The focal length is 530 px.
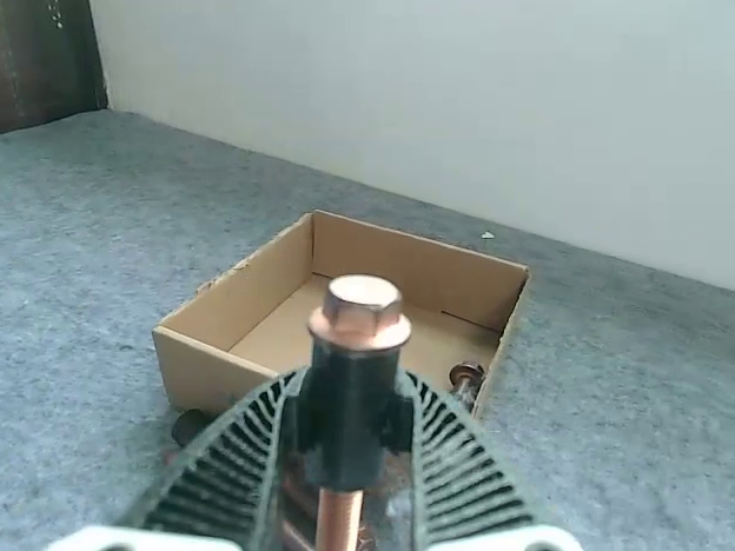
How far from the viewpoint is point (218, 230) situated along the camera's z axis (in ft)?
1.488

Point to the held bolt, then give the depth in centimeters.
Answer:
(363,311), 10.2 centimeters

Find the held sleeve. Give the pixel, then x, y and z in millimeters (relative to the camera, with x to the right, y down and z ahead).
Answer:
(353, 436), at (-3, 33, 109)

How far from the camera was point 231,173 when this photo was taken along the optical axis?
0.558 meters

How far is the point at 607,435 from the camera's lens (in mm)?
277

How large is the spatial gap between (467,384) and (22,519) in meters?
0.213

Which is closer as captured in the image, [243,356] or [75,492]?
[75,492]

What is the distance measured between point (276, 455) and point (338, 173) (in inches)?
19.15

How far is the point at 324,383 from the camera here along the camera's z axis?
4.21 inches

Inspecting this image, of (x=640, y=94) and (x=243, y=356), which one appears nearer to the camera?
(x=243, y=356)

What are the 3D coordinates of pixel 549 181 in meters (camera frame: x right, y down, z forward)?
(0.153, -0.078, 0.442)

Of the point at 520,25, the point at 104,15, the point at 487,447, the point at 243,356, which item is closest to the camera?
the point at 487,447

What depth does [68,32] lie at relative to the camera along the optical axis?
636 millimetres

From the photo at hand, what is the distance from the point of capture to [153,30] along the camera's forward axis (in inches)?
23.90

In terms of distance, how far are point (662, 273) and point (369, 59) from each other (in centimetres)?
30.9

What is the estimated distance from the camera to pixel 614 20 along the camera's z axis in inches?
14.45

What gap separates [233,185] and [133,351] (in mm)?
252

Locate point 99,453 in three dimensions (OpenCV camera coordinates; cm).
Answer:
(-12.8, 8.5, 25.7)

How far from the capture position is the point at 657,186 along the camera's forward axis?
0.400 metres
